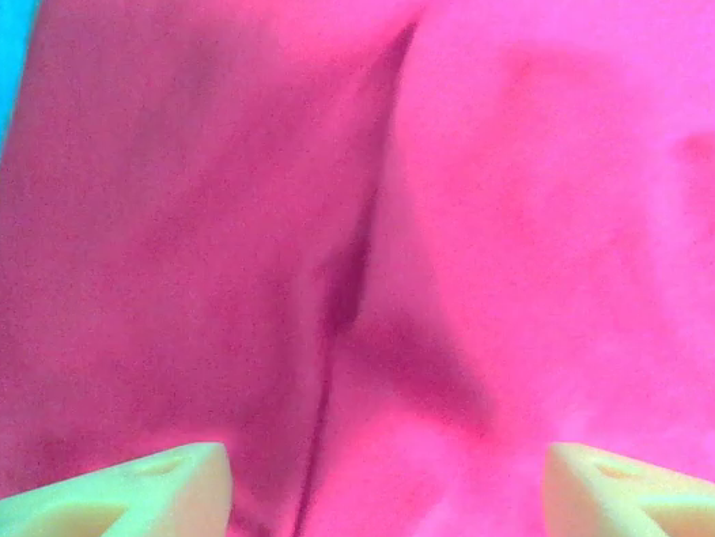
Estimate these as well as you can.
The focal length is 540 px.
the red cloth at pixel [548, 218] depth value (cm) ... 13.4
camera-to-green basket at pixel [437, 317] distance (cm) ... Not visible.
